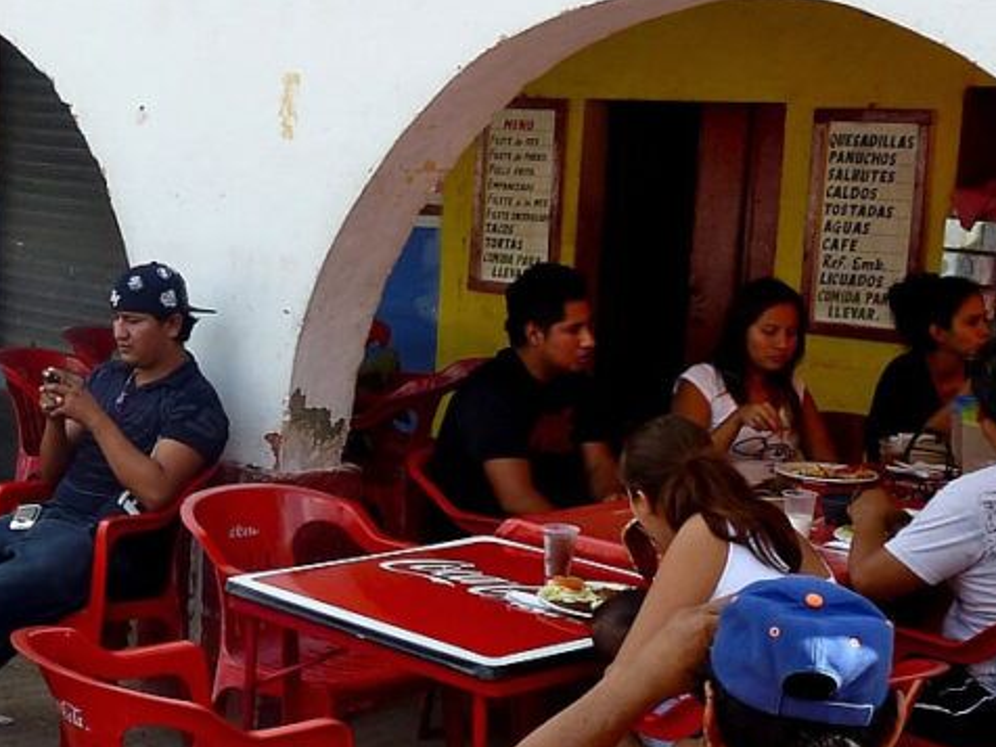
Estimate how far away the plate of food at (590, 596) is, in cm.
388.6
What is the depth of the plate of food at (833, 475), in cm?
487.5
